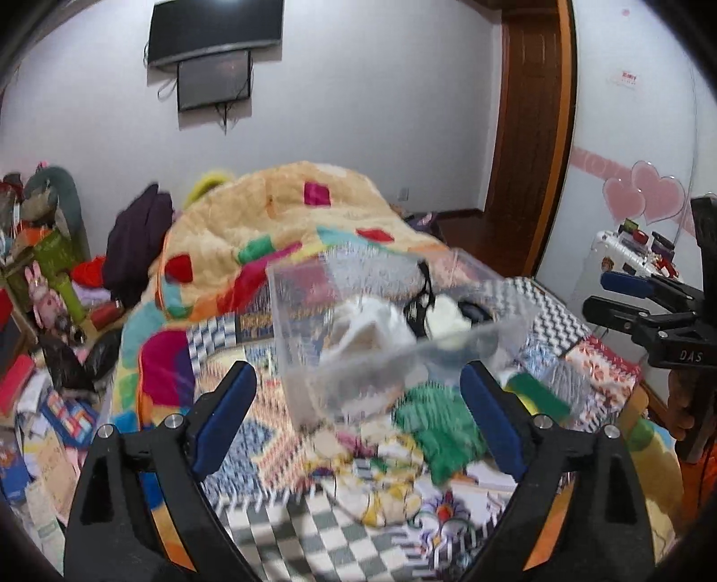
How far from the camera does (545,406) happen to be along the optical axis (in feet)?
0.536

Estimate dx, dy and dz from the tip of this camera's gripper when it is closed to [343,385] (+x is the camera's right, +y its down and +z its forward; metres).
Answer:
(-0.011, 0.034, 0.058)

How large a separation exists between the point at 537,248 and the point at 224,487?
1.526 m

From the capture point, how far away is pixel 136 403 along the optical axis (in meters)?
0.312

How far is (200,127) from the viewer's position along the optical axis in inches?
43.70

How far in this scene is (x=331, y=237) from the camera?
1.936 feet

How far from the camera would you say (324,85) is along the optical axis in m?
1.261

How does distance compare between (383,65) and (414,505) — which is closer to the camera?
(414,505)

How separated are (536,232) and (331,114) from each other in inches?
52.15

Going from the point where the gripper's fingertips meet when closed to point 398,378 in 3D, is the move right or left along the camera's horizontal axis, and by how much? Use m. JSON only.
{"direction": "right", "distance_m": 0.031}

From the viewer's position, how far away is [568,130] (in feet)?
2.723

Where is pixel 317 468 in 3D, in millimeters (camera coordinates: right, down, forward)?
(-30, 127, 164)

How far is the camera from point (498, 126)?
5.866 ft

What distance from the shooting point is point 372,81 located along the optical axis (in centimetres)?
134.2

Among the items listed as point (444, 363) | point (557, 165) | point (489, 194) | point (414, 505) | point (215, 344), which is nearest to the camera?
point (414, 505)

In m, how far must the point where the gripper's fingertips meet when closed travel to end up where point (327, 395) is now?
0.075

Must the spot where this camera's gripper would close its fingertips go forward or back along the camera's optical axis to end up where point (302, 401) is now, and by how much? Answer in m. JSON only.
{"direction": "forward", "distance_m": 0.052}

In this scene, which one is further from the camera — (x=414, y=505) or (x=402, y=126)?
(x=402, y=126)

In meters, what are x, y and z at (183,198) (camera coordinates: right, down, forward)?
(-1.012, -0.517, 1.284)

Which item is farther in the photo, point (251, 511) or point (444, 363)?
point (444, 363)

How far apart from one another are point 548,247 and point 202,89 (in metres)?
1.963

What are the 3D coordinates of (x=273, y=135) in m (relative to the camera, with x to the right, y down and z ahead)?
(-0.487, -0.864, 1.327)

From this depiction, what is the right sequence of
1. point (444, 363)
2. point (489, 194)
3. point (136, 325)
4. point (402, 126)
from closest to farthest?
point (444, 363), point (136, 325), point (402, 126), point (489, 194)

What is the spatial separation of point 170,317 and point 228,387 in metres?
0.548

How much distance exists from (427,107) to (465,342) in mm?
1934

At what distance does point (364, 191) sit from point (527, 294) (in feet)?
2.148

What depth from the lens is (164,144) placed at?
1058 mm
